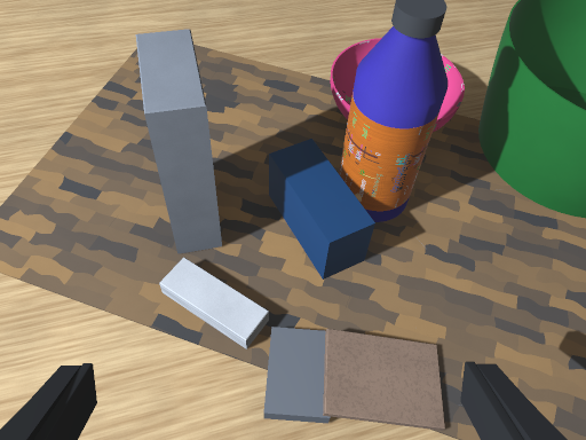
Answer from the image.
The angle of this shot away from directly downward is 36°.
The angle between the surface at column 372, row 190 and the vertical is 0°.
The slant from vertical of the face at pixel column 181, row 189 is 0°.
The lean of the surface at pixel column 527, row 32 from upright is 6°.
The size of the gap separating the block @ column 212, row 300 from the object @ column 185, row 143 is 0.013 metres.
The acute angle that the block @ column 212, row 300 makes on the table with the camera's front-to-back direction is 60°.
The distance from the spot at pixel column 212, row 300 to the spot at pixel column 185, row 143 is 0.115 metres.
